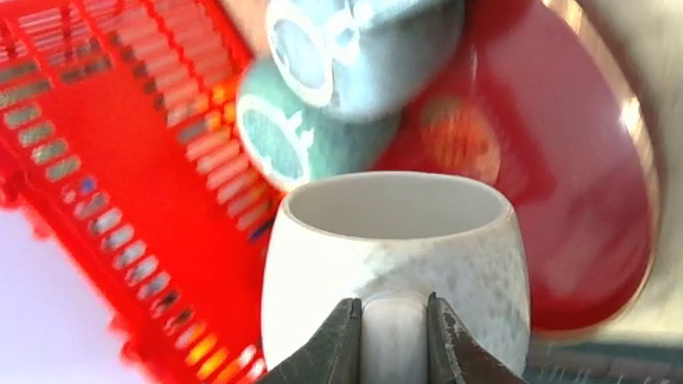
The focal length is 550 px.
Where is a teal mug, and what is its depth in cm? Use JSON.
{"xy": [295, 142], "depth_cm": 35.1}
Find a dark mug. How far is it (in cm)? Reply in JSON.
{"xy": [366, 3], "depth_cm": 24.4}
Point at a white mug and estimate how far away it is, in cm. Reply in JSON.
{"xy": [391, 223], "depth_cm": 20.7}
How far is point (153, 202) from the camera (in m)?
0.446
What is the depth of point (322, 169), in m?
0.359
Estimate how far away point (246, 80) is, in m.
0.360
